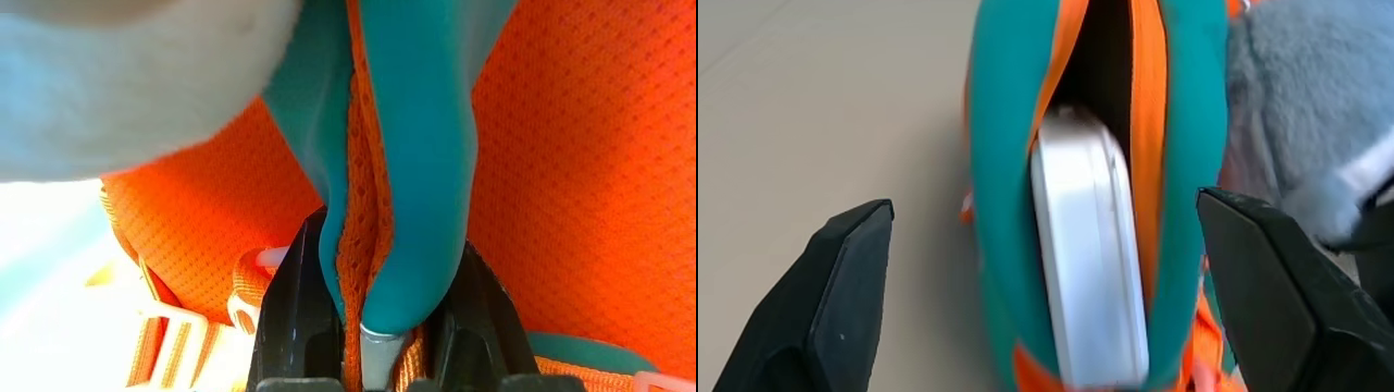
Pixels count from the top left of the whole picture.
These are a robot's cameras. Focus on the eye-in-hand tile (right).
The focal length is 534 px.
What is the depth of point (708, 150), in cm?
41.7
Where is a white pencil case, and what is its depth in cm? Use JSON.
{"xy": [1087, 242], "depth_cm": 16.3}
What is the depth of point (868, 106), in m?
0.477
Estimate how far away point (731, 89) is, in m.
0.472
